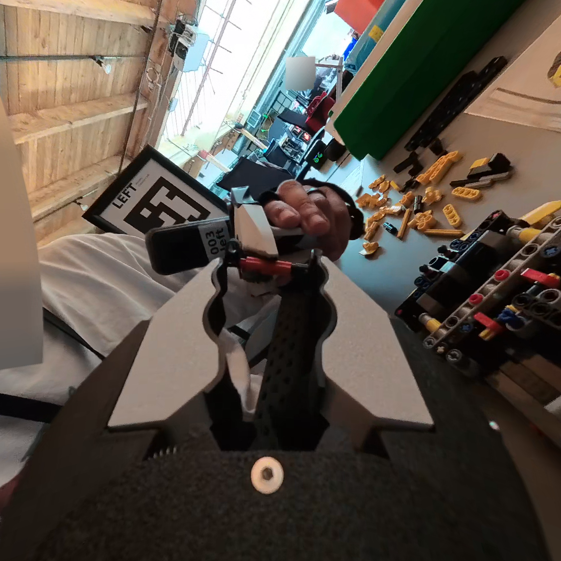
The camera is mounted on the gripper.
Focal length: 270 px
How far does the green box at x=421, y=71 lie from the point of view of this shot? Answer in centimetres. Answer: 39.7 centimetres.
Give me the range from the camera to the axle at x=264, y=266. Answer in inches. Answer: 5.5 inches.
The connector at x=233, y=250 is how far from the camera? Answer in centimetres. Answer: 14.0 centimetres.
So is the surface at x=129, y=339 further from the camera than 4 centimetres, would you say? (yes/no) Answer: Yes.
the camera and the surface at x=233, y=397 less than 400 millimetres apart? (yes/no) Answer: Yes.
